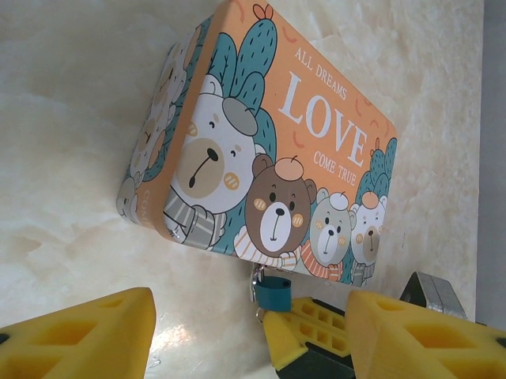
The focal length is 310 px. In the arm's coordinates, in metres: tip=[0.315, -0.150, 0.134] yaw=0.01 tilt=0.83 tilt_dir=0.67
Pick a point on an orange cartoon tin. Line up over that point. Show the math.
Orange cartoon tin: pixel (262, 161)
Going straight down, the gripper lands at: (118, 251)
Error right in the image ≈ 0.047 m
Error up in the image ≈ 0.051 m
Image right, in the arm's axes = (cos(yaw), sin(yaw)) = (cos(0.01), sin(0.01)) = (1.000, 0.010)
Image up, in the arm's axes = (-sin(yaw), cos(yaw)) = (-0.010, 1.000)
Move = error right * image right + error up * image up = 0.047 * (1.000, 0.010) + 0.051 * (-0.010, 1.000) = (0.046, 0.051) m
New position = tip + move = (0.315, -0.150) + (0.046, 0.051) = (0.361, -0.099) m
Length of the move = sqrt(0.046^2 + 0.051^2) = 0.069 m
Lined up before the move (within 0.02 m)? 0.069 >= 0.02, so no
